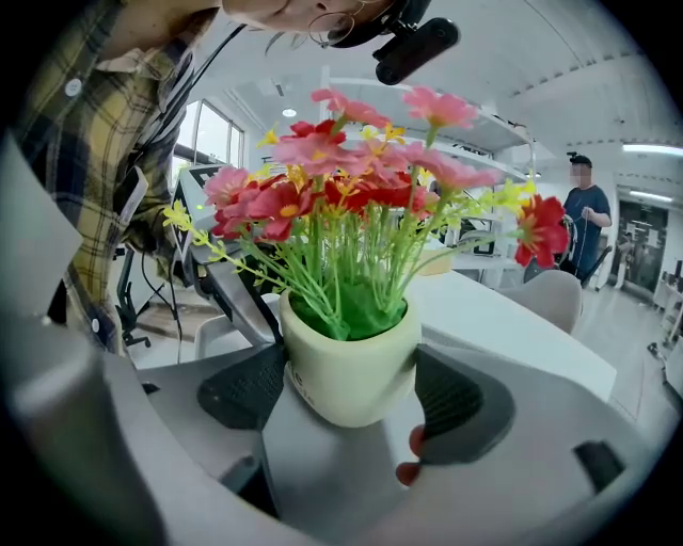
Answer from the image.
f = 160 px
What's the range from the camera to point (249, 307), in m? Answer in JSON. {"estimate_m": 0.116}
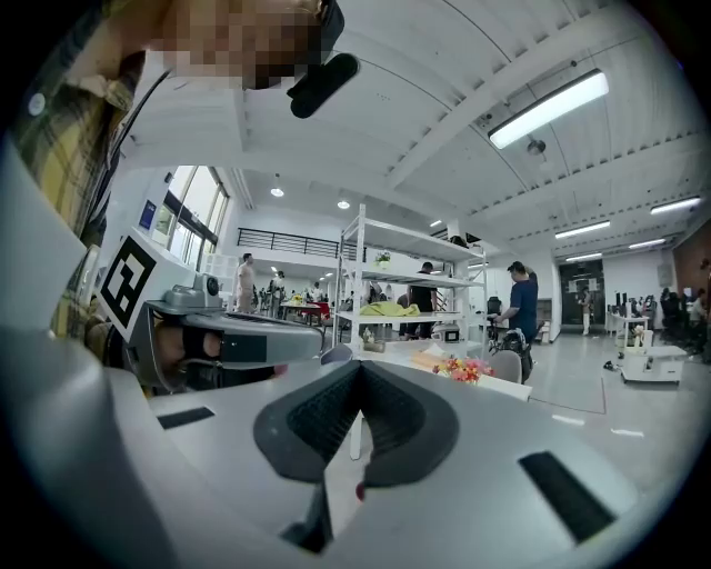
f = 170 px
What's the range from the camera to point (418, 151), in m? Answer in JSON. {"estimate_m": 1.598}
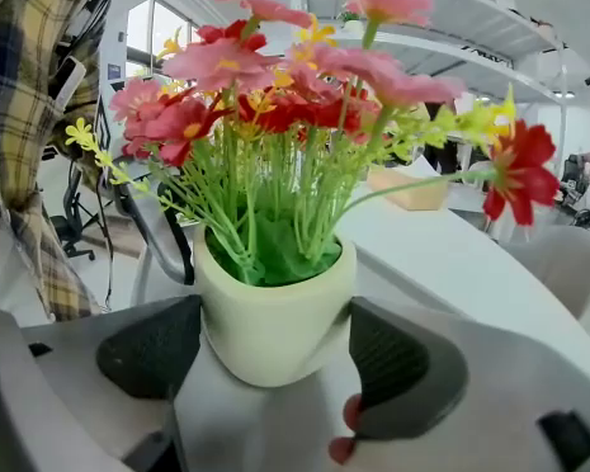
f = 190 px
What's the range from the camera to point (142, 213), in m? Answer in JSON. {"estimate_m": 0.114}
